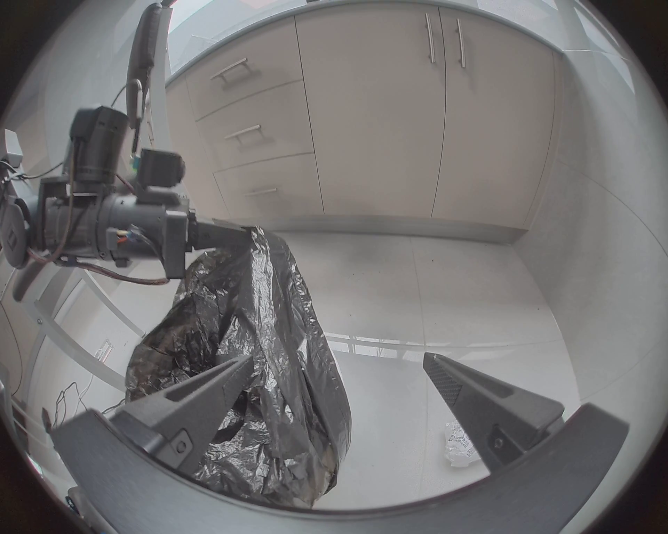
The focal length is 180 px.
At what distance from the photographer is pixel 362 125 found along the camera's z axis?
422mm

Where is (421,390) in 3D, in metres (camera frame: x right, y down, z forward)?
(0.180, 0.251, 0.302)

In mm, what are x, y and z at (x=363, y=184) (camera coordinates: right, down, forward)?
(96, -266, 547)

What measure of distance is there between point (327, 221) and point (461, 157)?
53.7 centimetres

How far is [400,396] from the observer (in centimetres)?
30.1

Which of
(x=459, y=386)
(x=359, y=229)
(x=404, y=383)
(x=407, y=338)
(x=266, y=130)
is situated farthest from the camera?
(x=359, y=229)

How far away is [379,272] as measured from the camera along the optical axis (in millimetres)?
564

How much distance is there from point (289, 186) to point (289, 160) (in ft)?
0.301

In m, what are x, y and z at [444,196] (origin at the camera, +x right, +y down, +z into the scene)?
(0.358, -0.227, 0.503)

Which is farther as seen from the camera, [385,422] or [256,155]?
[256,155]

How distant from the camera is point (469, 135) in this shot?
357 millimetres

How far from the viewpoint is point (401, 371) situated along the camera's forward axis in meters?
0.339

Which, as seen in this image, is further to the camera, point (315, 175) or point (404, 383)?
point (315, 175)

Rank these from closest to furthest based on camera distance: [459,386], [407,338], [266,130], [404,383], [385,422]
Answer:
[459,386]
[385,422]
[404,383]
[407,338]
[266,130]

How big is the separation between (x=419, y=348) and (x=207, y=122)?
975 millimetres

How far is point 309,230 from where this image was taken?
792 millimetres

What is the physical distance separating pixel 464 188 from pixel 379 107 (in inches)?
14.01

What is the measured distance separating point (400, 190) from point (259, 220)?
61.7 centimetres

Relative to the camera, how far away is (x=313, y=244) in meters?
0.720

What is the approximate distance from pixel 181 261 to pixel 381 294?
470mm

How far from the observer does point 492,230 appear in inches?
22.45

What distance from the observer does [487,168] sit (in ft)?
1.306

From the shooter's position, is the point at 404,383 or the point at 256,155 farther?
the point at 256,155
